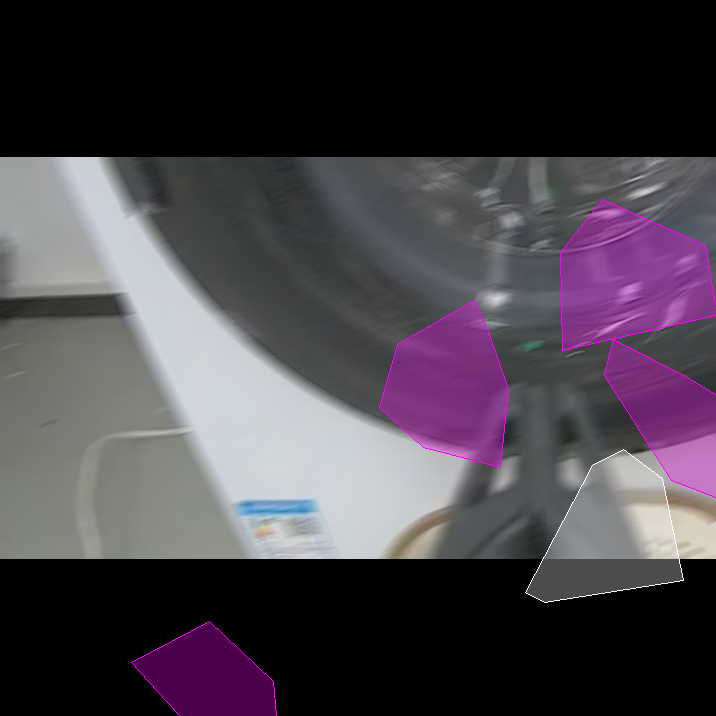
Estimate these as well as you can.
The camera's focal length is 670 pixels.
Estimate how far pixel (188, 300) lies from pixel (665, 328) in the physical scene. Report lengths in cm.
33.4
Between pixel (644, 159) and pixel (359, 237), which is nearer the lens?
pixel (644, 159)
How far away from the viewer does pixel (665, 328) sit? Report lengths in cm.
40.0
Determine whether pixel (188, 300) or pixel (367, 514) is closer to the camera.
pixel (188, 300)
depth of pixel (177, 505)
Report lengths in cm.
89.0
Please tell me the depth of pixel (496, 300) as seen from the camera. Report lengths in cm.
47.6
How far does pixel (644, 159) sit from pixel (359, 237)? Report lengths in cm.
20.0
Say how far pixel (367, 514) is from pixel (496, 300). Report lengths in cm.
25.3
